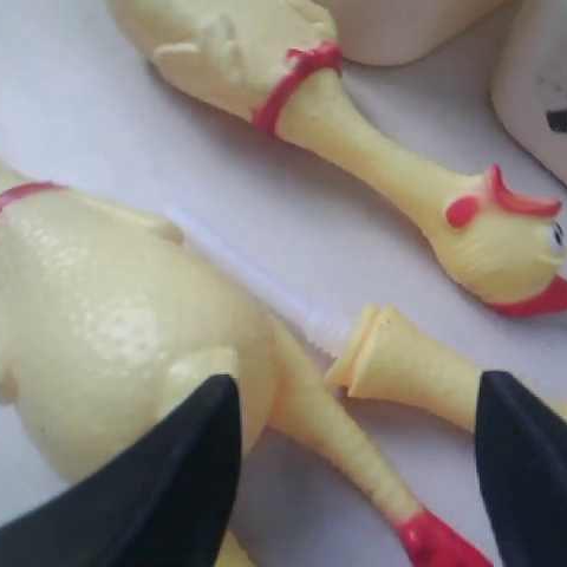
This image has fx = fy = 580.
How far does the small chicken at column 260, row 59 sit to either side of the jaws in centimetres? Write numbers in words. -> Left by four centimetres.
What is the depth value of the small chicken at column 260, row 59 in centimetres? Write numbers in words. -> Twenty-five centimetres.
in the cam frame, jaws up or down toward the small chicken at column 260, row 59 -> Up.
